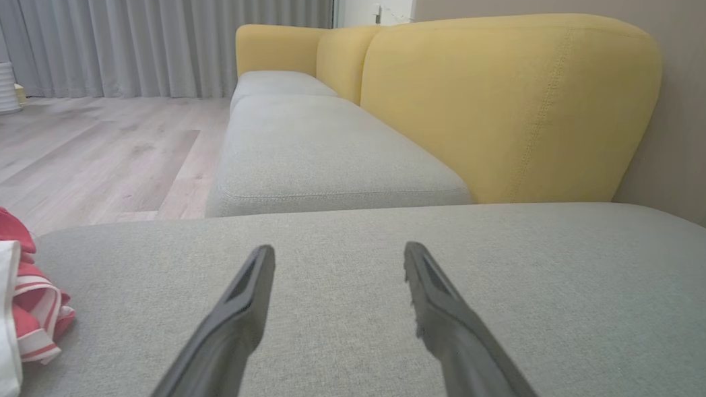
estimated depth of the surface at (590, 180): 72 cm
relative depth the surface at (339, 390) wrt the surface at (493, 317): -7 cm
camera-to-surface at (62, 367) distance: 21 cm
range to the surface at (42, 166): 149 cm
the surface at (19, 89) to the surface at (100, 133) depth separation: 53 cm
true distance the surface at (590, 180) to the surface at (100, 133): 256 cm
